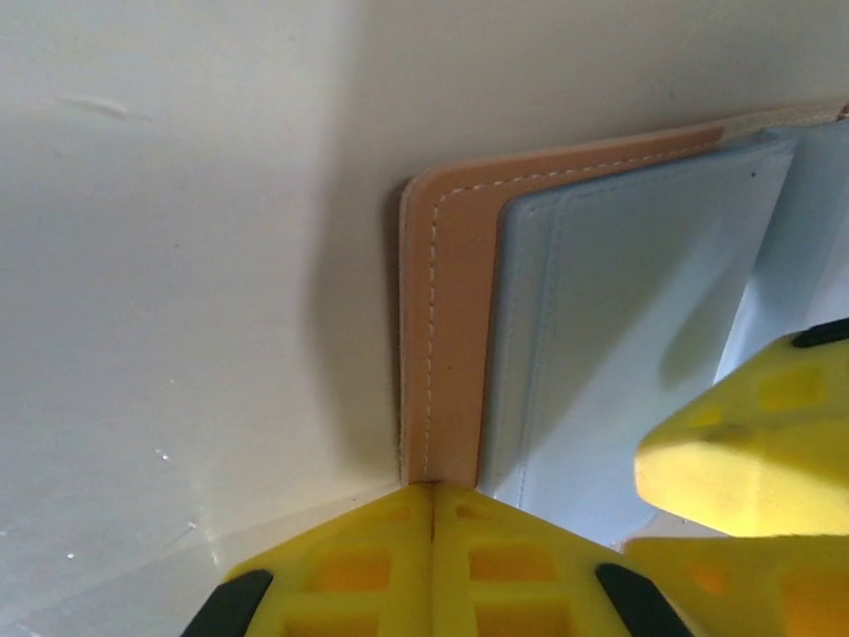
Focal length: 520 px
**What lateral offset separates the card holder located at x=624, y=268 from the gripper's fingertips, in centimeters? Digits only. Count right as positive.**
+3

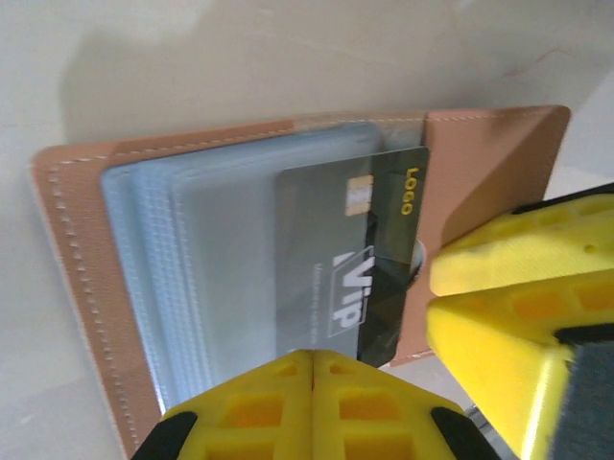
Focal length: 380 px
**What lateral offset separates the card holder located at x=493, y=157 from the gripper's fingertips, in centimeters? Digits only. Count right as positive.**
+6

